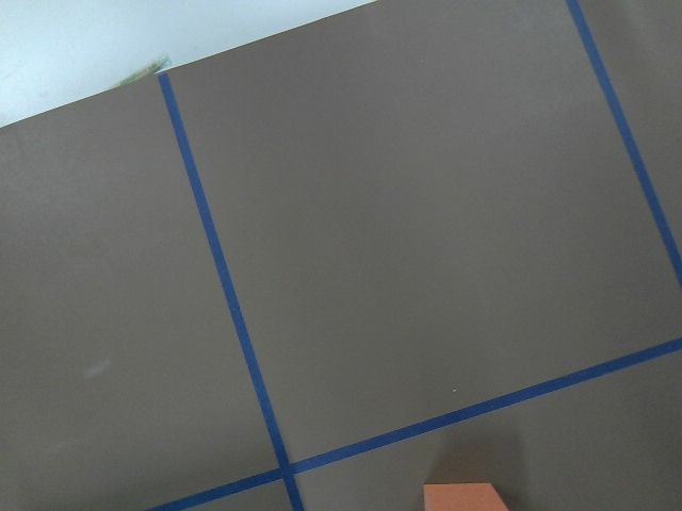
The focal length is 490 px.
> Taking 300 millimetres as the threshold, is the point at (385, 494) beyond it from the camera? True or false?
true
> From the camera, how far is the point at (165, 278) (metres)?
0.48 metres
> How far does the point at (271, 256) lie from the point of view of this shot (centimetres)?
47 centimetres
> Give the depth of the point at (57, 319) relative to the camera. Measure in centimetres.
48 centimetres
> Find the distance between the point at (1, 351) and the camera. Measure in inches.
19 inches
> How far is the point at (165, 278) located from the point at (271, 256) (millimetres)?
104 millimetres
